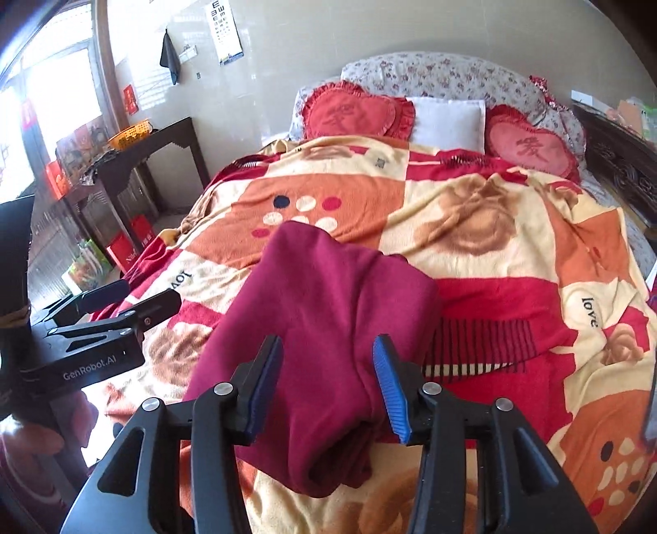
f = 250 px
pixel (276, 62) vs pixel (498, 209) closest: Pixel (498, 209)
Euclidean pixel (207, 404)–pixel (437, 180): 454 mm
distance from camera to pixel (489, 183): 342 mm
pixel (177, 117) observed depth: 1366 mm
depth of pixel (207, 404): 67 mm
foreground pick, pixel (437, 180) vs pixel (337, 298): Pixel (337, 298)
